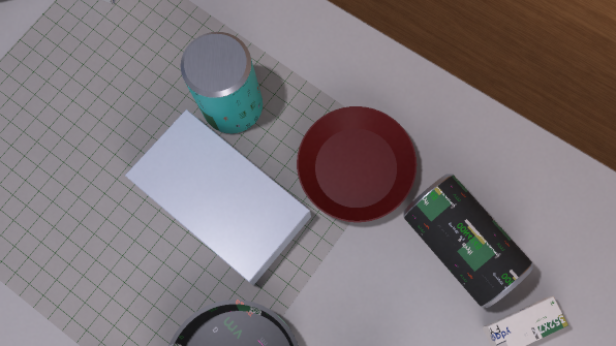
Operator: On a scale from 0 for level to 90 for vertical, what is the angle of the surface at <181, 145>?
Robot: 0 degrees
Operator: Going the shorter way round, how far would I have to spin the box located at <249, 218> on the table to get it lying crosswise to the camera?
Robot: 40 degrees
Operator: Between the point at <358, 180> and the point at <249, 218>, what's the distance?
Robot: 12 cm
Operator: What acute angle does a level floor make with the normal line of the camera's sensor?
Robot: 76 degrees
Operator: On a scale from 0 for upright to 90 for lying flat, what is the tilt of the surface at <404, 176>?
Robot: 42 degrees
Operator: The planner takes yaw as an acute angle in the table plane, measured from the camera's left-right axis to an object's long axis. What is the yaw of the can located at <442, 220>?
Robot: 51 degrees
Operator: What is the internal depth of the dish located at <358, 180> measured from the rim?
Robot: 2 cm
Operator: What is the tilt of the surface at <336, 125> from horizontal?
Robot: 47 degrees
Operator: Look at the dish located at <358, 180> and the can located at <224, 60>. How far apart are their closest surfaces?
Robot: 6 cm
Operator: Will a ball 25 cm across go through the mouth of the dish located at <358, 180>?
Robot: no
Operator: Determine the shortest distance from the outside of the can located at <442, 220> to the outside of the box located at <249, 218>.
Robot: 9 cm
